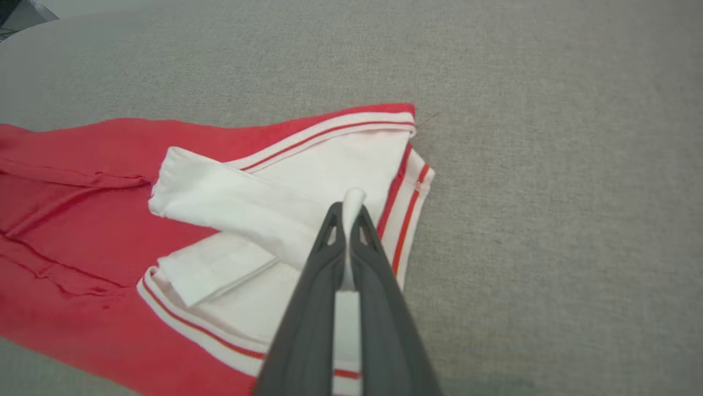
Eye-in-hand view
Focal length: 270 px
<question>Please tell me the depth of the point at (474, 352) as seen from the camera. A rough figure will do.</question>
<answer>13 centimeters</answer>
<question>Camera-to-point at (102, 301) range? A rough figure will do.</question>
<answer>16 centimeters</answer>
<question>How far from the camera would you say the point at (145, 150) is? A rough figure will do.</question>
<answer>19 centimeters</answer>
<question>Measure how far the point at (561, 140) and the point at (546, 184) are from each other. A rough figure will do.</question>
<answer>3 centimeters</answer>
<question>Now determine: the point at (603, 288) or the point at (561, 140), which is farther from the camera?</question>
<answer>The point at (561, 140)</answer>
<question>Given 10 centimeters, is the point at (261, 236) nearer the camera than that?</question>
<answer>No</answer>
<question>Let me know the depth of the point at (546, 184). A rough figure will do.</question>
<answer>16 centimeters</answer>
